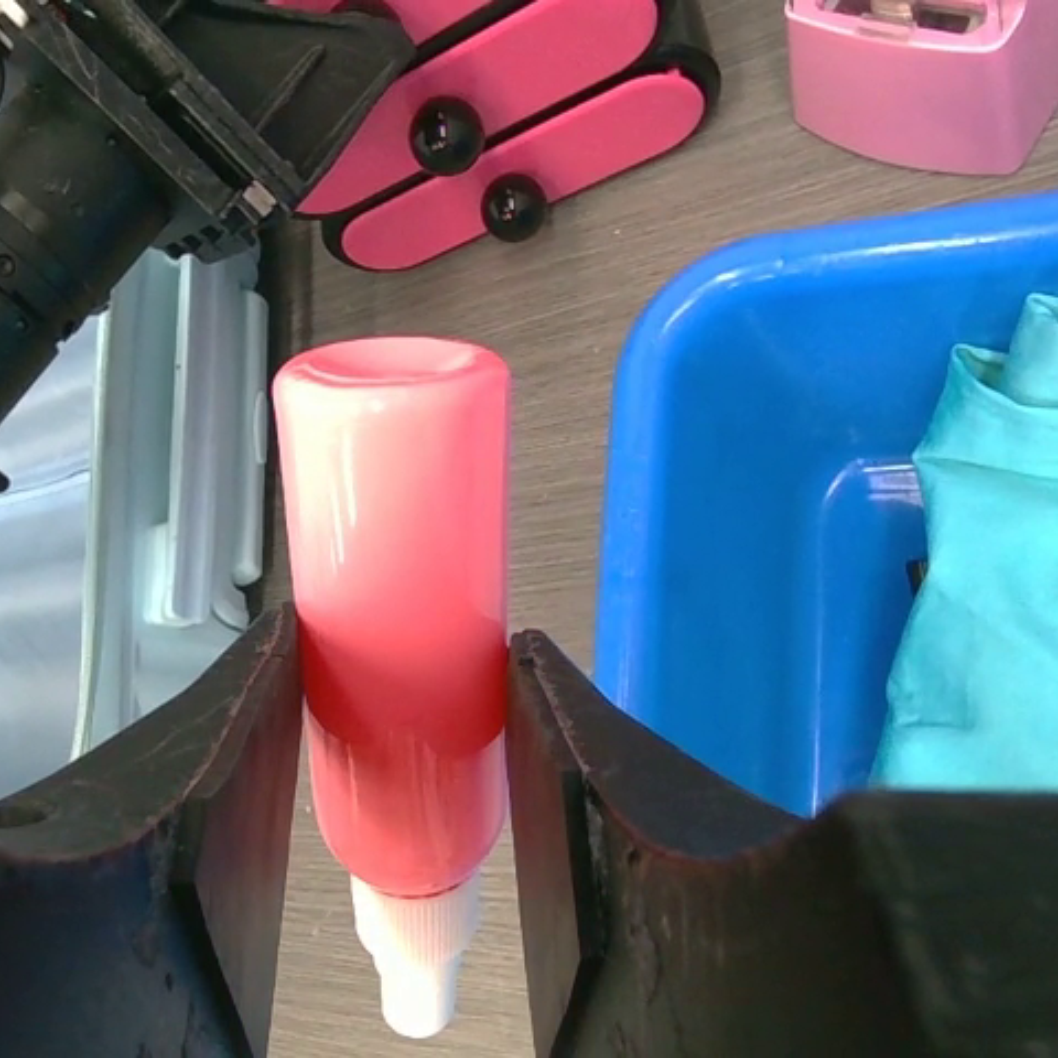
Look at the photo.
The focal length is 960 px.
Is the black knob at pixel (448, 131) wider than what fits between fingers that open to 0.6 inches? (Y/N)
Y

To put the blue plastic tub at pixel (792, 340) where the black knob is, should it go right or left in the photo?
left

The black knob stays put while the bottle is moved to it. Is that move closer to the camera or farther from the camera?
farther

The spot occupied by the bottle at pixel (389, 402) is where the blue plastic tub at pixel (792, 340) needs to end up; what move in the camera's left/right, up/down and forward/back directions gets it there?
left 4.6 inches / down 1.7 inches / back 6.9 inches

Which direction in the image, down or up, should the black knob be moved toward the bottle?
down

